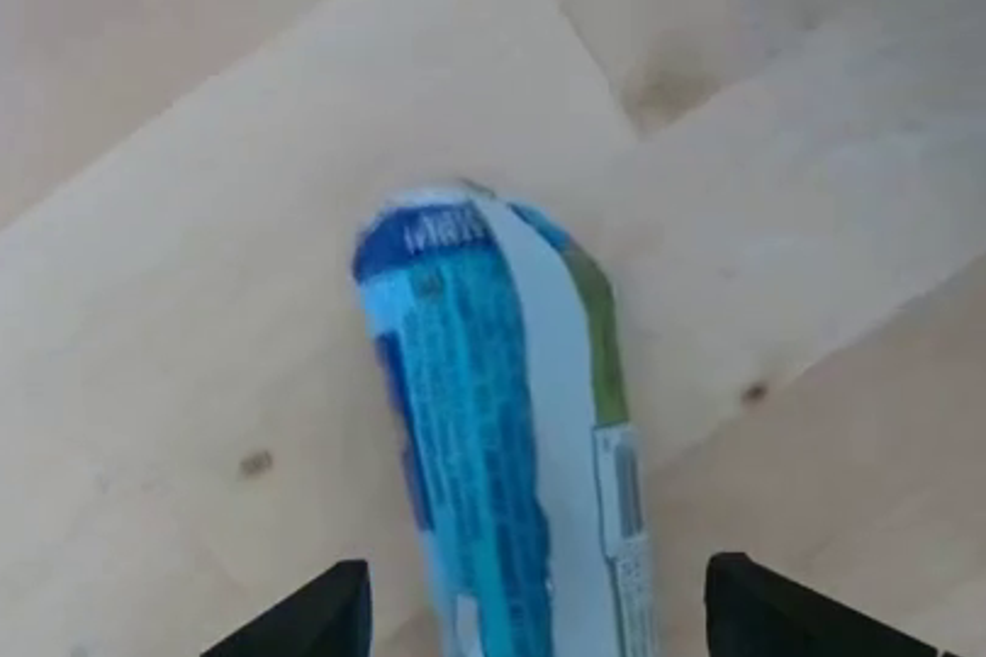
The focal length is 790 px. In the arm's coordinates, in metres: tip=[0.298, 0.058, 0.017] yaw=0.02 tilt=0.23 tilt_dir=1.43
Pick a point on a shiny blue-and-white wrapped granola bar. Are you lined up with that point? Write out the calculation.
Shiny blue-and-white wrapped granola bar: pixel (507, 512)
Going straight down, the gripper lands at: (529, 575)
Gap right in the image ≈ -0.003 m
Gap up in the image ≈ 0.009 m
Image right, in the arm's axes = (cos(yaw), sin(yaw)) = (cos(0.02), sin(0.02)) = (1.000, 0.020)
Image up, in the arm's axes = (-sin(yaw), cos(yaw)) = (-0.020, 1.000)
Move = gap right · image right + gap up · image up = -0.003 · (1.000, 0.020) + 0.009 · (-0.020, 1.000) = (-0.003, 0.009) m
New position = tip + move = (0.298, 0.058) + (-0.003, 0.009) = (0.295, 0.067) m
Length of the move = √((-0.003)² + 0.009²) = 0.009 m
Lined up (within 0.02 m)? 0.009 < 0.02, so yes
